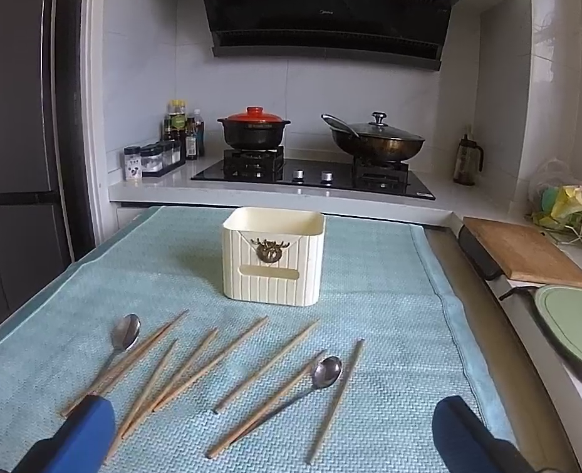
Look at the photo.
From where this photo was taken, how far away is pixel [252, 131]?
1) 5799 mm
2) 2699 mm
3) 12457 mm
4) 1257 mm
4
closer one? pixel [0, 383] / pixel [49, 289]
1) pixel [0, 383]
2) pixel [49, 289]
1
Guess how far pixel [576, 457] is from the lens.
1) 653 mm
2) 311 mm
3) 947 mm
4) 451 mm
2
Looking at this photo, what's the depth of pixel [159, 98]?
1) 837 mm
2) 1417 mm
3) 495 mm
2
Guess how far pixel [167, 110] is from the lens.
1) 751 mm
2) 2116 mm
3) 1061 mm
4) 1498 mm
4
